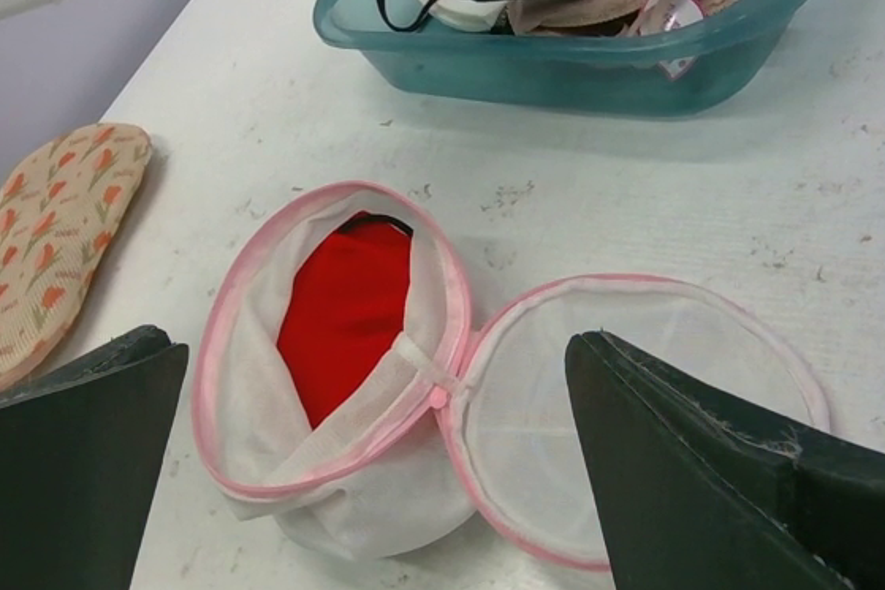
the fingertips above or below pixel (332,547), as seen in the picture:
above
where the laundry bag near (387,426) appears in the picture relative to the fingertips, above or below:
below
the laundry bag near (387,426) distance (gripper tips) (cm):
19
